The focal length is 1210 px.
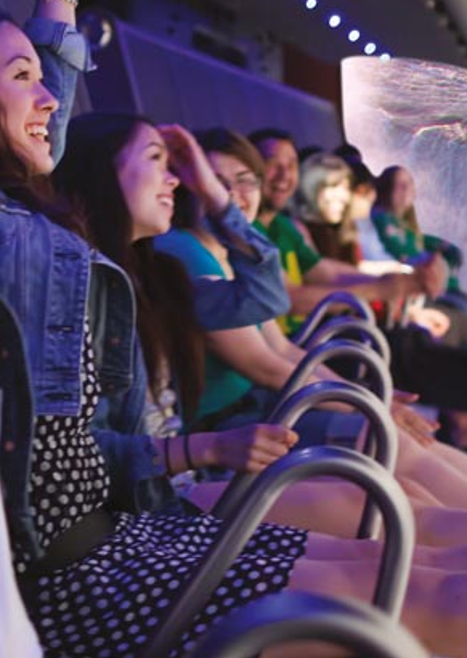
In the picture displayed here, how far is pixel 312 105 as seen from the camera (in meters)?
9.70

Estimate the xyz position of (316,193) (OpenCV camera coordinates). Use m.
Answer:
(0.33, -0.54, 4.84)

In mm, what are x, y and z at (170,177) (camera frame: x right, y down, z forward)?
(-119, -288, 2290)

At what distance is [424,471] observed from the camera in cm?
273

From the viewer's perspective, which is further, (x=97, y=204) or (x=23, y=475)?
(x=97, y=204)

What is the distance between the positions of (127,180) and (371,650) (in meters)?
1.62

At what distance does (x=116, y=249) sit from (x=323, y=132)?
25.5ft

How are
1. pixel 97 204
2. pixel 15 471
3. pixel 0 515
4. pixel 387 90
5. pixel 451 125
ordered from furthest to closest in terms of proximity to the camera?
pixel 387 90 > pixel 451 125 > pixel 97 204 > pixel 15 471 > pixel 0 515

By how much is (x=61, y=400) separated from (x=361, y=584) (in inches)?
18.4

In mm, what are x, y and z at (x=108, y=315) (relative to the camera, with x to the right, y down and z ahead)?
(-193, -21, 1852)

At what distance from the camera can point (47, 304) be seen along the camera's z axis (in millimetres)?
1666

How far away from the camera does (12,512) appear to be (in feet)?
4.44

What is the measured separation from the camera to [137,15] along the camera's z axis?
8.07m

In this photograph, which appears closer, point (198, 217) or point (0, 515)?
point (0, 515)

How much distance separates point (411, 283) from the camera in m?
4.46

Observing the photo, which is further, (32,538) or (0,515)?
(32,538)

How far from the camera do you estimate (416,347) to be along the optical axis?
173 inches

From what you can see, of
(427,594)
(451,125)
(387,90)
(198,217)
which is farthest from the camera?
(387,90)

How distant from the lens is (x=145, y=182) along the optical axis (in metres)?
2.24

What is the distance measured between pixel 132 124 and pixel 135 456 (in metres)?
0.77

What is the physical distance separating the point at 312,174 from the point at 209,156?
1.43m

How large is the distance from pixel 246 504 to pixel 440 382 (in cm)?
295

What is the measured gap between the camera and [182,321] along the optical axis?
2487 millimetres
